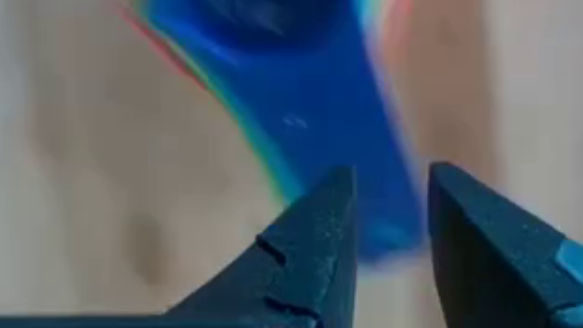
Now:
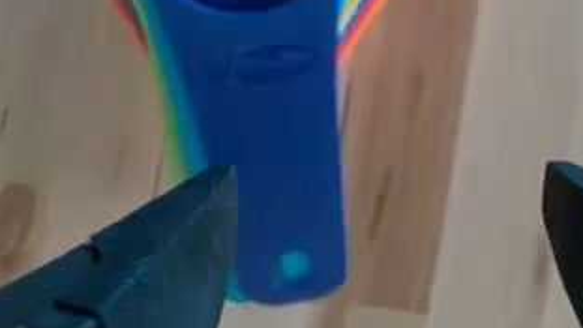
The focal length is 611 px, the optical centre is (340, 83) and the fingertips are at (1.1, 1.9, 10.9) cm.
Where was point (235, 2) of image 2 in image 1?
[280, 47]
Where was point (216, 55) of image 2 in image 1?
[280, 97]
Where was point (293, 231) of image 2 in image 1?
[378, 206]
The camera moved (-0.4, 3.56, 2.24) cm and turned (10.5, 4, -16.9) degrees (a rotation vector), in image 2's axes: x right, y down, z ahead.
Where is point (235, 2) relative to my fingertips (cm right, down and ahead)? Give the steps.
In image 1: (280, 47)
Lens distortion: small
Corrected for the turn = (280, 47) rotated by (-10.5, -4, 16.9) degrees = (234, 135)
Shift in y = 135 - 2 = 133 px
Pixels from centre = 135 - 83 = 52 px
Depth = (focal length × move down - pixels from centre × move ahead) / shift = (611 × 3.56 - 52 × 2.24) / 133 = (2175.16 - 116.48) / 133 = 2058.68 / 133 = 15.5 cm
Right of the camera = (x - centre x) × depth / focal length = (235 - 340) × 15.5 / 611 = -2.7 cm
Down from the camera = (y - centre y) × depth / focal length = (2 - 83) × 15.5 / 611 = -2.1 cm
Offset = (right, down, depth) - fingertips = (-2.7, -2.1, 15.5) - (1.1, 1.9, 10.9) = (-3.8, -4.0, 4.6) cm
If I closed now, would that point be between the fingertips? no
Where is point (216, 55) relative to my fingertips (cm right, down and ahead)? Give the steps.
In image 1: (280, 97)
Lens distortion: small
Corrected for the turn = (280, 97) rotated by (-10.5, -4, 16.9) degrees = (217, 185)
Shift in y = 185 - 55 = 130 px
Pixels from centre = 185 - 83 = 102 px
Depth = (focal length × move down - pixels from centre × move ahead) / shift = (611 × 3.56 - 102 × 2.24) / 130 = (2175.16 - 228.48) / 130 = 1946.68 / 130 = 15.0 cm
Right of the camera = (x - centre x) × depth / focal length = (216 - 340) × 15.0 / 611 = -3.0 cm
Down from the camera = (y - centre y) × depth / focal length = (55 - 83) × 15.0 / 611 = -0.7 cm
Offset = (right, down, depth) - fingertips = (-3.0, -0.7, 15.0) - (1.1, 1.9, 10.9) = (-4.1, -2.6, 4.1) cm
If I closed now, would that point be between the fingertips? no
